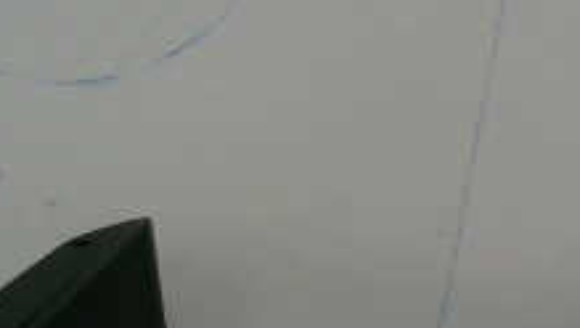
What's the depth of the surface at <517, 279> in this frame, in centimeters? 13.1 cm
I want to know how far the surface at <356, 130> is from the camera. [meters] 0.168 m
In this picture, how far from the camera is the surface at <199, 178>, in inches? 6.3 in
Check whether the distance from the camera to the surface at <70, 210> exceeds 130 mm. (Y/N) Y
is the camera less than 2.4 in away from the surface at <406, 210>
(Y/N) N
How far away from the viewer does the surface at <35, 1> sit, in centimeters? 22.3 cm
